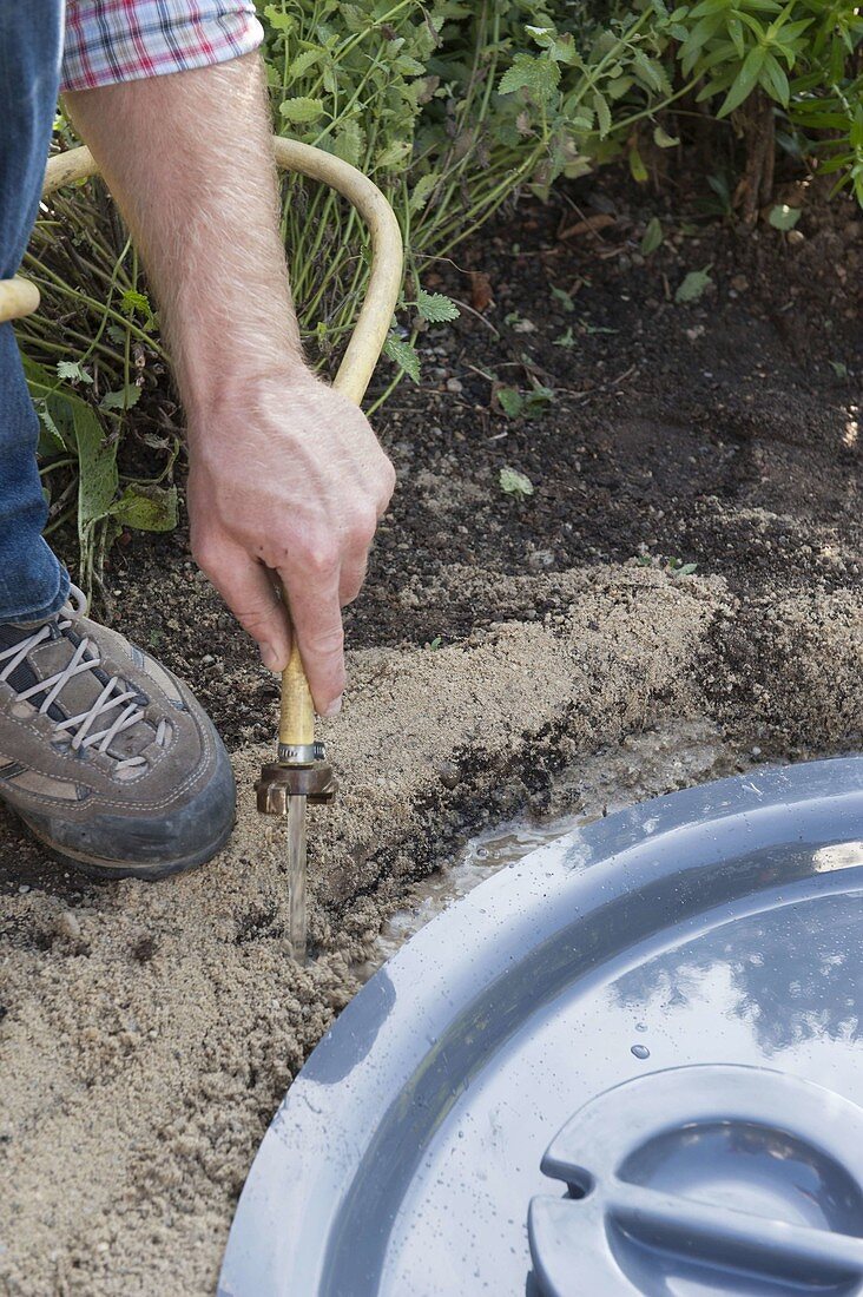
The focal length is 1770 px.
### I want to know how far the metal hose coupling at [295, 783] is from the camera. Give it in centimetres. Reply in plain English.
From the viewpoint of this photo, the metal hose coupling at [295, 783] is 89.7 cm away.

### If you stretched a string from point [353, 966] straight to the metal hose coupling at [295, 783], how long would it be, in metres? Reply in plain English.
The distance of point [353, 966] from the metal hose coupling at [295, 783] is about 0.167 m.

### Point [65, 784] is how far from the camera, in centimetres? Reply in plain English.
Point [65, 784] appears at a camera distance of 103.4 cm.

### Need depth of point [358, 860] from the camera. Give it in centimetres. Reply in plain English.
In this image, the depth of point [358, 860] is roughly 106.2 cm.

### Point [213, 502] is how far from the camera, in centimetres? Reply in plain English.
The range from the camera to point [213, 502] is 85.2 cm.

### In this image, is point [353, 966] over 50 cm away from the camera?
yes

